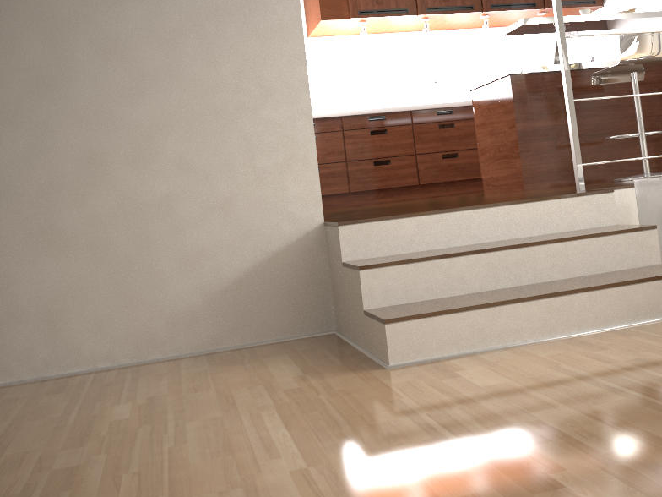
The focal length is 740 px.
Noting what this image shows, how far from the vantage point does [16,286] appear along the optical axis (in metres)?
2.83

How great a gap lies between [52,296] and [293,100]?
1193mm

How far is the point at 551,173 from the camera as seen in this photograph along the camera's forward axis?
15.4ft

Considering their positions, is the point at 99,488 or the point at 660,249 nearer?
the point at 99,488

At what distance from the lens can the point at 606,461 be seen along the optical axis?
4.68 ft

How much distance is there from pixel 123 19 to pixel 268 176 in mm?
844

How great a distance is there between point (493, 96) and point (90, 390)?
3316mm

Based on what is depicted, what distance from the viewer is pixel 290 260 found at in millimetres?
3044

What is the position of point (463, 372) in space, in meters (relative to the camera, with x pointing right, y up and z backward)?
(0.39, -0.36, -2.21)

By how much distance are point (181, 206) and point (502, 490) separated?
1907 millimetres

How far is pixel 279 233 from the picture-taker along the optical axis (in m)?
3.03

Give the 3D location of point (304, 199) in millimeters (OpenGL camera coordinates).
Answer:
(-109, 201, -3044)

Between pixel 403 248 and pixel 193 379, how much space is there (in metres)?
0.91

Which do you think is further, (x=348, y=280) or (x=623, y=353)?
(x=348, y=280)

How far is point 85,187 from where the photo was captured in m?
2.86

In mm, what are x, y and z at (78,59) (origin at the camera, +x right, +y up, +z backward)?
(-979, 730, -2830)

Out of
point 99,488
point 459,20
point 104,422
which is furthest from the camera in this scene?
point 459,20

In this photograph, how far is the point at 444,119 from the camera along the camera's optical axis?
20.6 ft

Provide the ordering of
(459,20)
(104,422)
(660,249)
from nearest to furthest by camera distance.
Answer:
(104,422), (660,249), (459,20)

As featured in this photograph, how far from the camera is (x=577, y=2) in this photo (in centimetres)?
653

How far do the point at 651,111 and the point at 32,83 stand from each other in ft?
12.7

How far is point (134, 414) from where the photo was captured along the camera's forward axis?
7.21ft
